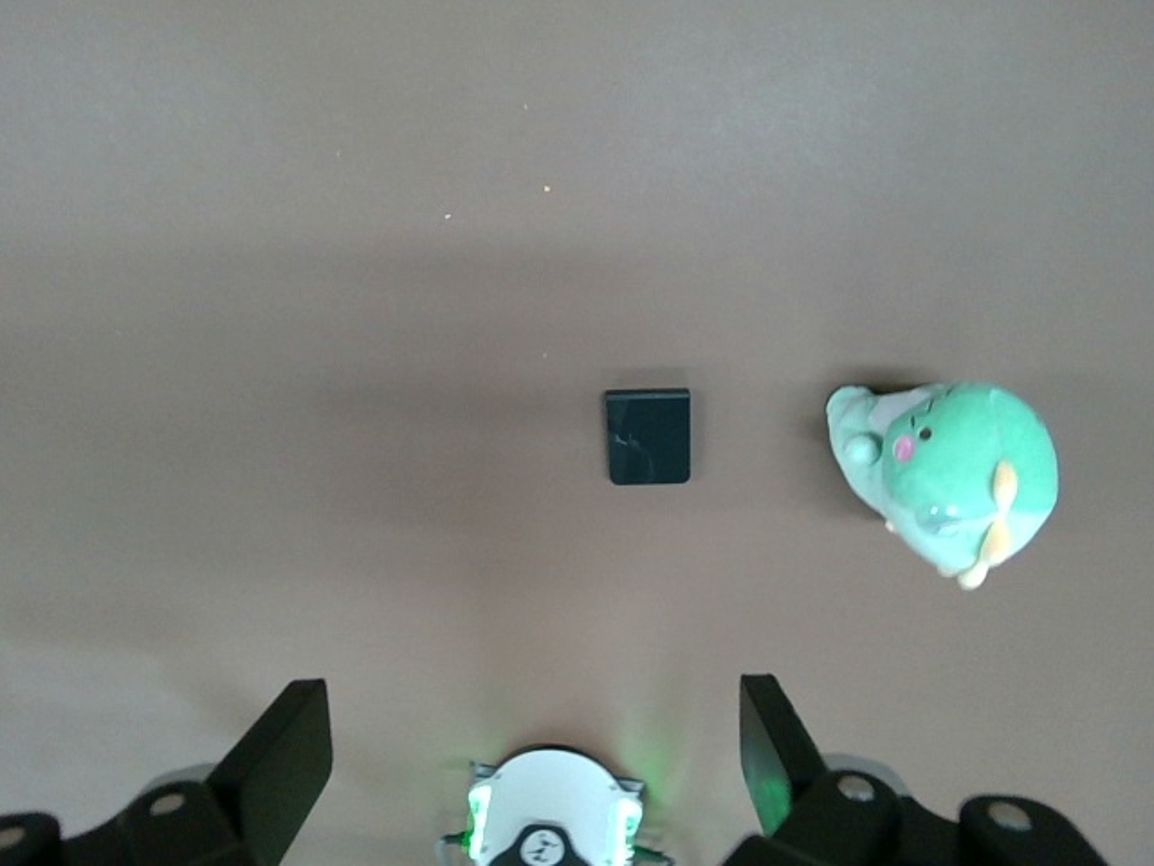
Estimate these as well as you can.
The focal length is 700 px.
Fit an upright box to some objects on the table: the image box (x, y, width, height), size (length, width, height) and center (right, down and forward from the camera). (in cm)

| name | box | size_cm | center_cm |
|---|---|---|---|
| green plush dinosaur toy | [826, 382, 232, 208] | [11.5, 9.2, 18.3] | [24.9, 0.6, 49.9] |

